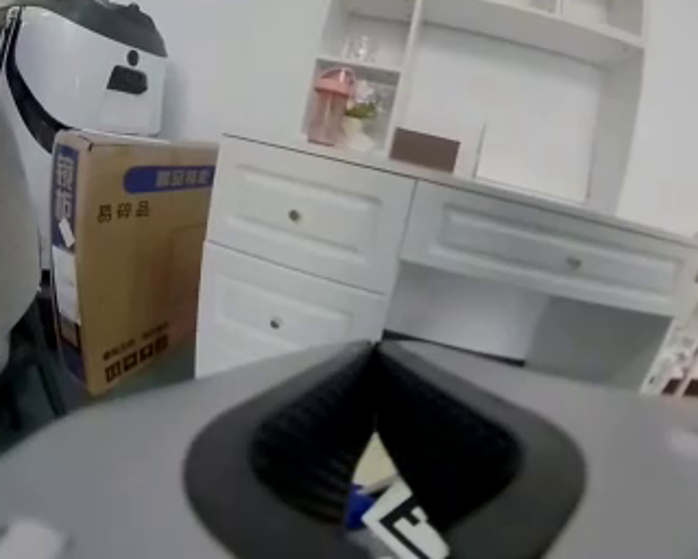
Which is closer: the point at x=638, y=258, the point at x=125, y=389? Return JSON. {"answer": "point at x=638, y=258"}
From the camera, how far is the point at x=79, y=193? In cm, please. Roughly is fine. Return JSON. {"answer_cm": 59}
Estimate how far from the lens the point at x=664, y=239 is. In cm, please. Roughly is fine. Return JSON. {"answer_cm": 46}
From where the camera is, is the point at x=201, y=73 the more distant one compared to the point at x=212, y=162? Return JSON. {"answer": true}
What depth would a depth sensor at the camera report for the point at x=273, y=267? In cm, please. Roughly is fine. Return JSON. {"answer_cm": 64}
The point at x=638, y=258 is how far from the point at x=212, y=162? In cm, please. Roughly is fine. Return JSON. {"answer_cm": 110}
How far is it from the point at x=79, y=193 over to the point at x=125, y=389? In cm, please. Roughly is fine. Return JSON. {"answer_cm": 57}
